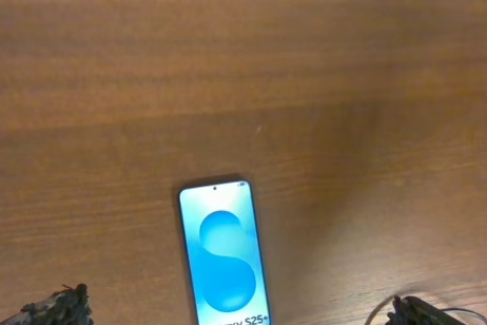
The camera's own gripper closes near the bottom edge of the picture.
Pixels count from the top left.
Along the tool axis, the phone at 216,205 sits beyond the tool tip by 9.1 inches.
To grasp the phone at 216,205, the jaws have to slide left.
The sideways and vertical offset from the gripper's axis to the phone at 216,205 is 1.2 inches to the left and 3.6 inches down.
